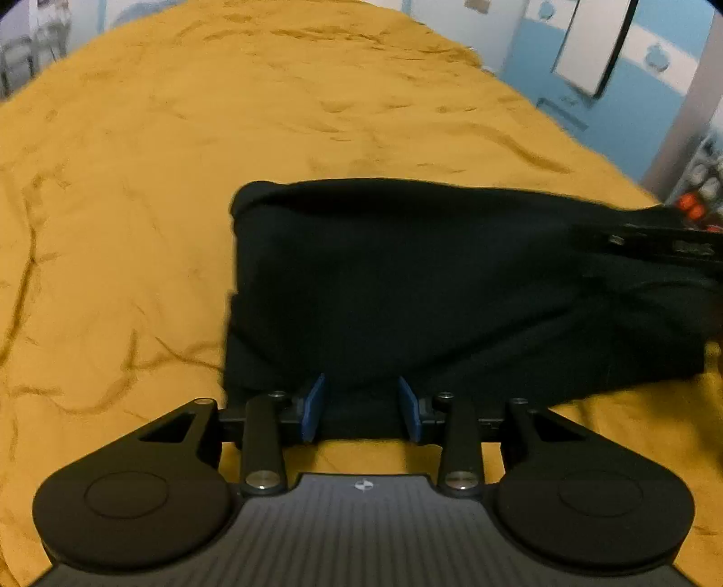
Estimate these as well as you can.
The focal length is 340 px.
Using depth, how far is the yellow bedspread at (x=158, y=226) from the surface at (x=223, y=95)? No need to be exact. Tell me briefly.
Around 13 inches, point to point.

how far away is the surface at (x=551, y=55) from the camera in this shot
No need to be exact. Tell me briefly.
52 inches, roughly.

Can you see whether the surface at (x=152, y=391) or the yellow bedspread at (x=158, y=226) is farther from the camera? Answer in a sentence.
That's the yellow bedspread at (x=158, y=226).

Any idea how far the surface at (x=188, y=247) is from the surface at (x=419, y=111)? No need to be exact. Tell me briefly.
Looks like 15 inches.

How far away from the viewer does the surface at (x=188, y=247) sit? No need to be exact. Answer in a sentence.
It's 8 inches away.

